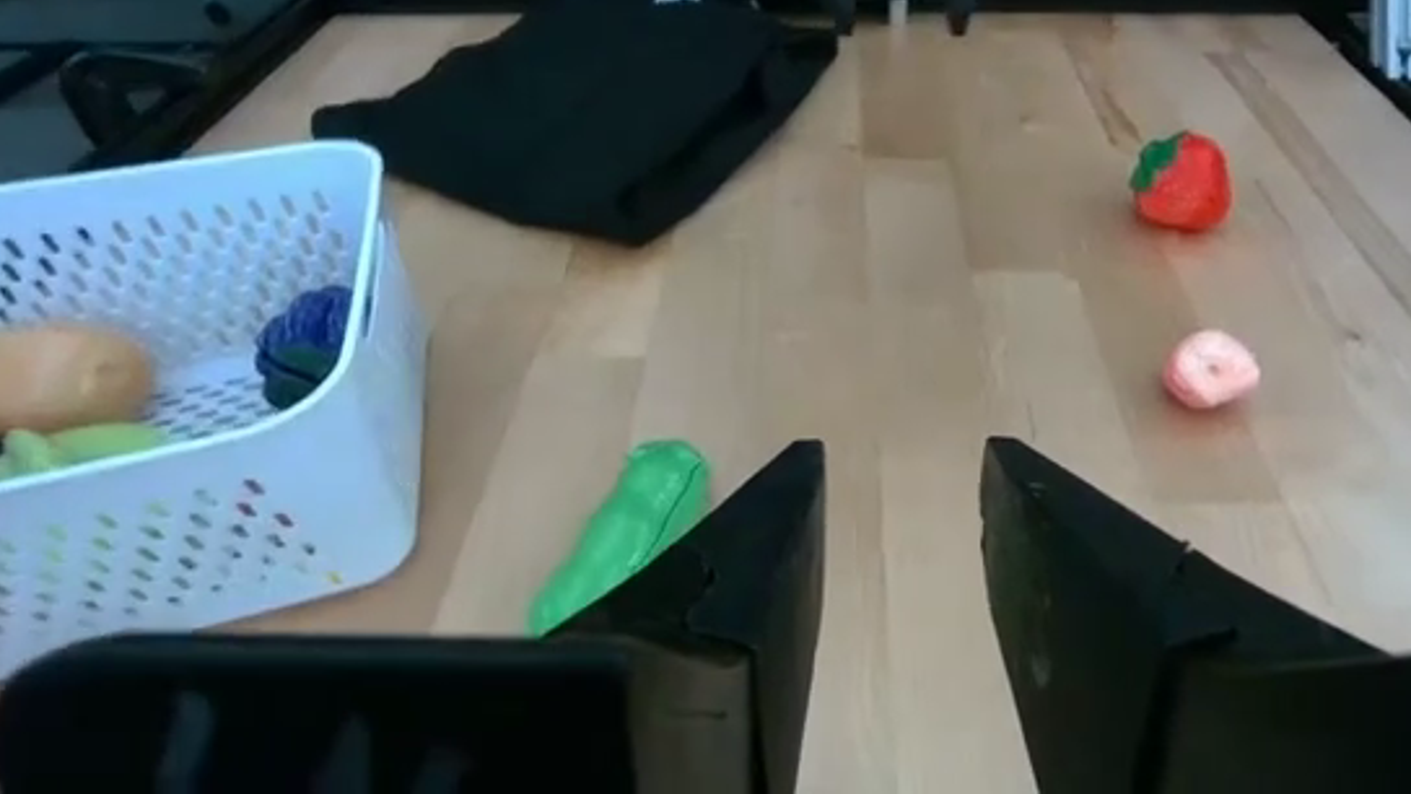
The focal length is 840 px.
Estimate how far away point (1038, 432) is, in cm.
31.6
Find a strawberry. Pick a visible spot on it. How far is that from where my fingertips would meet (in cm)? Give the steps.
Where the fingertips would meet: at (900, 482), depth ≈ 11.0 cm
Strawberry: at (1181, 180), depth ≈ 39.0 cm
Forward = object depth − fingertip depth = 39.0 − 11.0 = 28.0 cm
Right of the fingertips ≈ 15.7 cm
Down from the fingertips ≈ -9.1 cm
Total distance = √(forward² + right² + down²) = √(28.0² + 15.7² + (-9.1)²) = 33.4 cm
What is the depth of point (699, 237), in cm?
40.6
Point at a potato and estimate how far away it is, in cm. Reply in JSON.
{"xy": [68, 369], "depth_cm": 29.1}
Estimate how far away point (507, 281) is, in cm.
38.0
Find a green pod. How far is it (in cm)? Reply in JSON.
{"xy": [654, 507], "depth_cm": 25.8}
